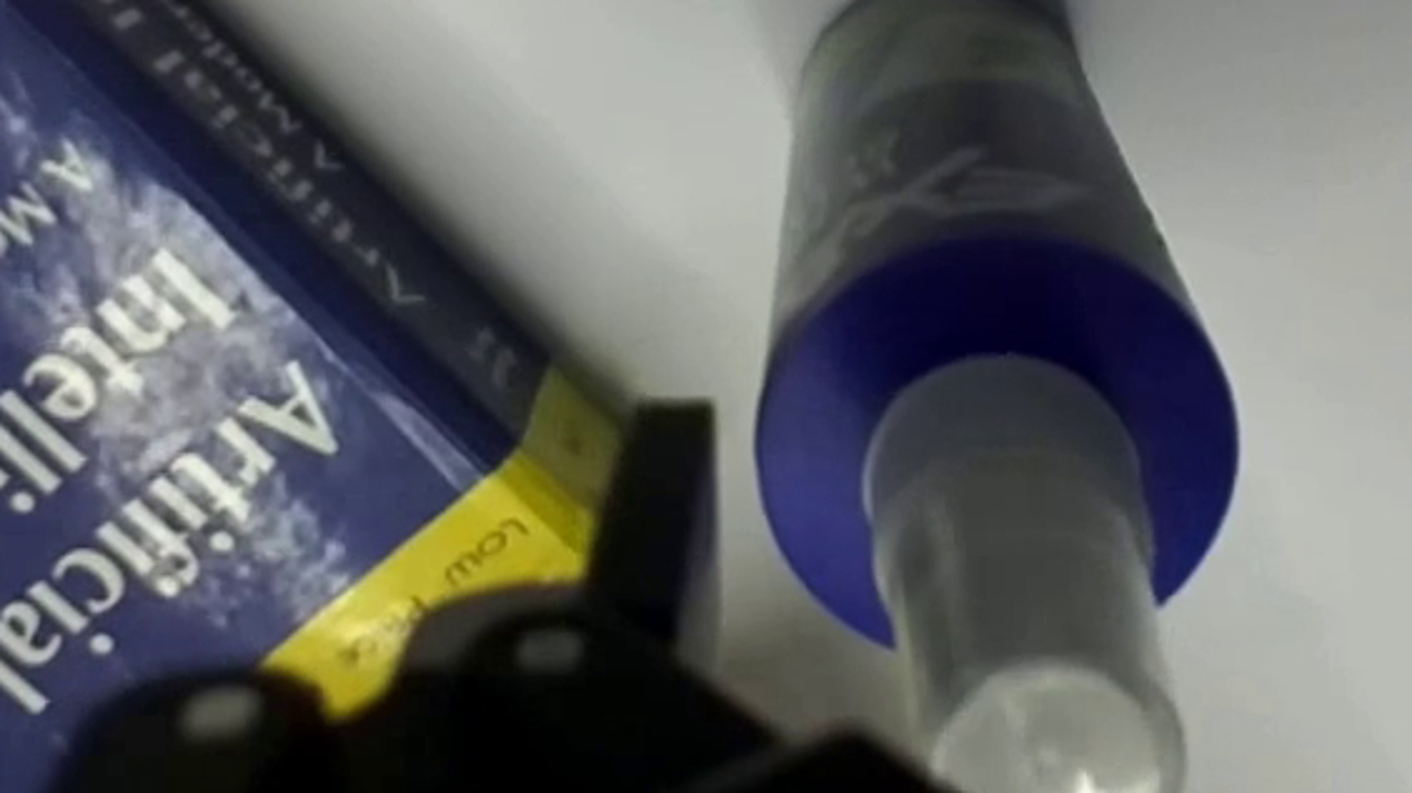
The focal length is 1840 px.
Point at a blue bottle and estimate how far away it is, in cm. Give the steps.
Position in the image: (997, 409)
Edges: (764, 388), (1236, 449)
Size in the image = √((1236 − 764)² + (449 − 388)²) = 476 px
Real size ≈ 4.3 cm
Depth = focal length × real size / size in the image = 1840 × 4.3 / 476 = 16.6 cm
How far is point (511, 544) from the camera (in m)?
0.29
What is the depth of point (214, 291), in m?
0.27
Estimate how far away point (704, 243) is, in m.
0.32
